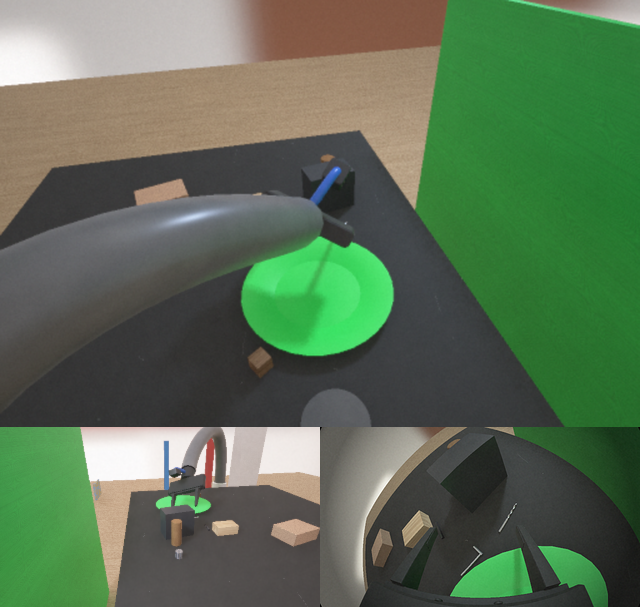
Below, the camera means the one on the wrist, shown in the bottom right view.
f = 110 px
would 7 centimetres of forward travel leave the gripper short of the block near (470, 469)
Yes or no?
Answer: no
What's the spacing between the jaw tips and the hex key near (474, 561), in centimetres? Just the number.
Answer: 6.5
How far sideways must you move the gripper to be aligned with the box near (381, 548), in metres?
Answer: left 0.292
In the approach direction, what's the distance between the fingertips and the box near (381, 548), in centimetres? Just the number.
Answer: 5.4
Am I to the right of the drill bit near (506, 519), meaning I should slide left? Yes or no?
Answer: no
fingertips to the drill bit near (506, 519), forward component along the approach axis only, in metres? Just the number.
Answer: 0.044
